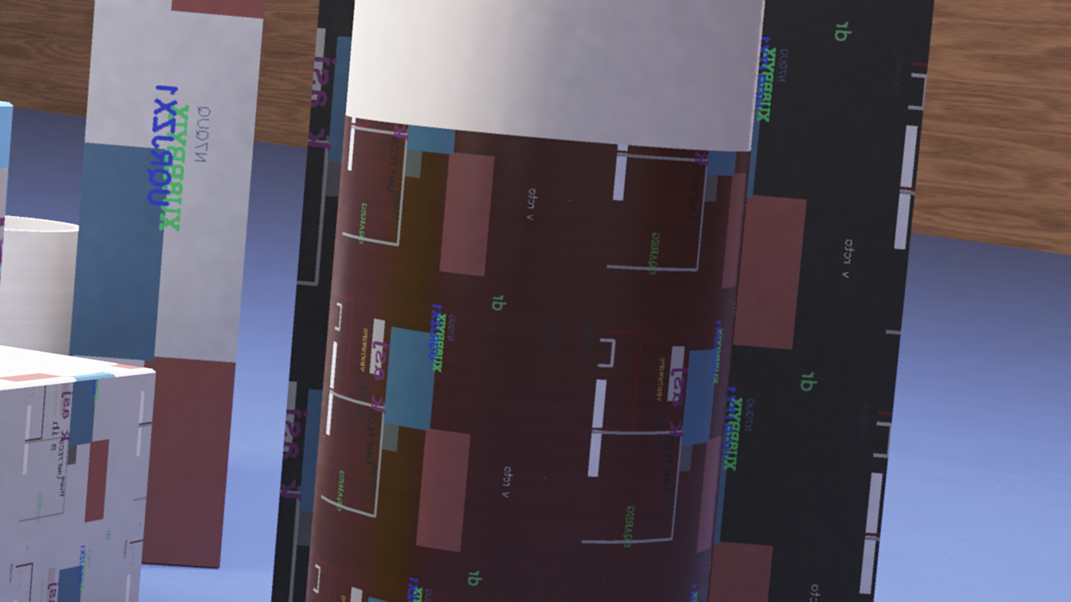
How much farther the spot at x=316, y=96 is than the spot at x=559, y=350 from the camera: 14 cm.
By my estimate, the spot at x=494, y=520 is 56 cm from the camera.
The depth at the spot at x=378, y=366 is 57 cm.
The vector from the spot at x=494, y=520 to the spot at x=559, y=350 has a length of 4 cm.
The 3D distance between the spot at x=115, y=550 and the spot at x=581, y=481 comes to 27 cm.
The distance between the camera and the spot at x=115, y=550 comes out to 79 cm.
The segment joining the spot at x=233, y=493 and the spot at x=316, y=96 has a length of 35 cm.
In camera coordinates, the spot at x=233, y=493 has a depth of 101 cm.
